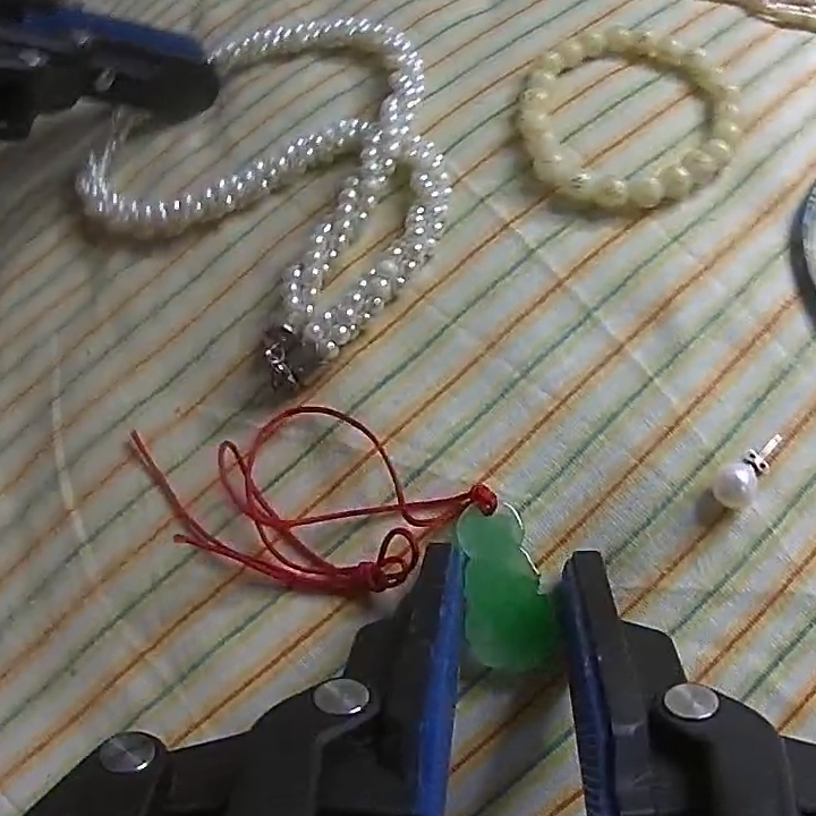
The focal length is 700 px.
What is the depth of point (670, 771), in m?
0.07
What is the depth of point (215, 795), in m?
0.06
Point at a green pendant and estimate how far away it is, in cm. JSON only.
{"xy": [511, 631], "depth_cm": 11.1}
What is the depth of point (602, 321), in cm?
13.4
